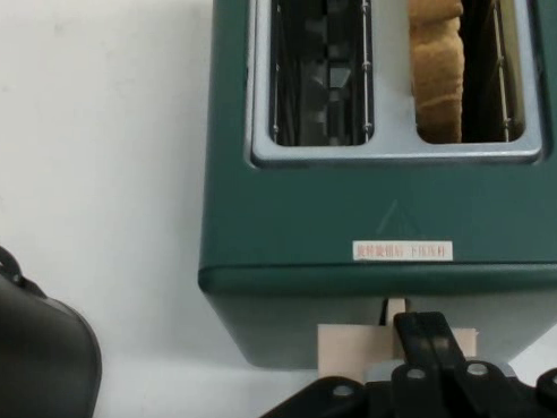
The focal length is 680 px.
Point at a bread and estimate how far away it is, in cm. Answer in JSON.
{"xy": [435, 68], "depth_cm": 21.8}
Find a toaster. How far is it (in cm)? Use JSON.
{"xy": [401, 215], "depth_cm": 21.2}
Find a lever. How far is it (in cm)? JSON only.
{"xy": [343, 346], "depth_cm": 21.4}
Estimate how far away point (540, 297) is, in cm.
21.7
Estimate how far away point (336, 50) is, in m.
0.342
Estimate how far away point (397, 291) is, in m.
0.213
